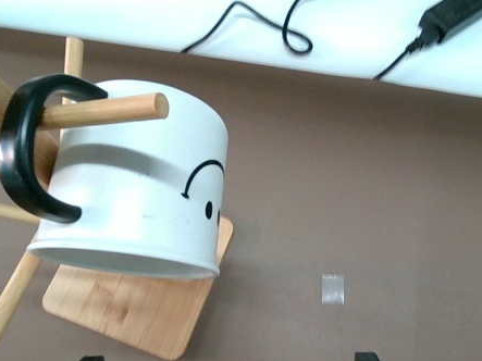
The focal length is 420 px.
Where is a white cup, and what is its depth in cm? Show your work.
Position in the image: (145, 178)
Opposite edges: (55, 168), (222, 187)
Size in pixels = √((222 - 55)² + (187 - 168)²) = 168 px
Actual size ≈ 8.2 cm
Depth = focal length · actual size / size in pixels = 420 · 8.2 / 168 = 20.5 cm
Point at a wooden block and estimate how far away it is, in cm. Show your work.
Position in the image: (150, 314)
Opposite edges: (60, 267), (196, 322)
Size in pixels = √((196 - 60)² + (322 - 267)²) = 147 px
Actual size ≈ 15.9 cm
Depth = focal length · actual size / size in pixels = 420 · 15.9 / 147 = 45.4 cm
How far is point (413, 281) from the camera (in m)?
0.465
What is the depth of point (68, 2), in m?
0.597
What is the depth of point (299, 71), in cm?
55.8
